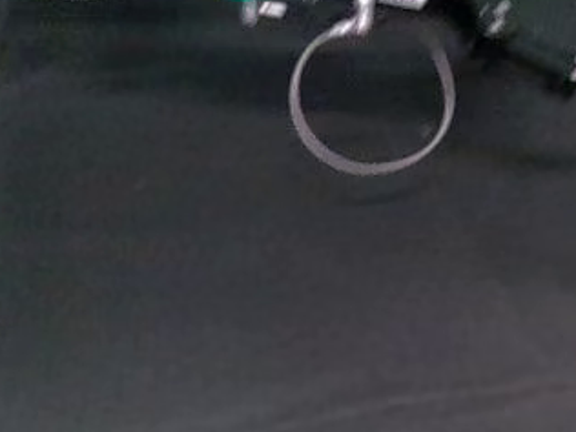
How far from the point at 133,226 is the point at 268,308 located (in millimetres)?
85

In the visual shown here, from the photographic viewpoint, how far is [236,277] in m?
0.345

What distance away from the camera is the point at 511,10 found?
317mm

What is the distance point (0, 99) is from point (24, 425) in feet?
0.719

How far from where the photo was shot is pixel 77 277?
1.135 ft

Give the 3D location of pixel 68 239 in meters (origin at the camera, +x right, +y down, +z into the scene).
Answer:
(-0.104, 0.012, 0.363)

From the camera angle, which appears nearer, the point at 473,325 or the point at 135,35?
the point at 473,325

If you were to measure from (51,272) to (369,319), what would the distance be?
0.148m

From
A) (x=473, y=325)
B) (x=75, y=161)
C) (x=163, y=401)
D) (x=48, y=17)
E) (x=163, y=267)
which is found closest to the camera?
(x=163, y=401)

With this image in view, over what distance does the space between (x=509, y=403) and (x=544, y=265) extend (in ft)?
0.289

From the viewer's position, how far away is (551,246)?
1.182 feet

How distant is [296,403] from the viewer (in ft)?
0.969

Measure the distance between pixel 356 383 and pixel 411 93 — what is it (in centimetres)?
21.3

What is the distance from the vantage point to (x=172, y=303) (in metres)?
0.335

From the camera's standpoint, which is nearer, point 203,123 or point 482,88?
point 203,123

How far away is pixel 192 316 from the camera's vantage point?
32.9 cm

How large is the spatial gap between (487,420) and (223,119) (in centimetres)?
23.3

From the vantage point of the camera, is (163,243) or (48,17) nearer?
(163,243)

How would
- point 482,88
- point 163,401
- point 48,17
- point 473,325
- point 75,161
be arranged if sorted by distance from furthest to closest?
point 48,17 → point 482,88 → point 75,161 → point 473,325 → point 163,401

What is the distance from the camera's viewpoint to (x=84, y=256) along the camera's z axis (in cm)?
35.5

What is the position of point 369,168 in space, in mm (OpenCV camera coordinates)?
(44, -25, 388)

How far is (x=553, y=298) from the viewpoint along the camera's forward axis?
336 mm

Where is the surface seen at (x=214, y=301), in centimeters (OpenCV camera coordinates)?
(-3.3, 4.0, 33.4)
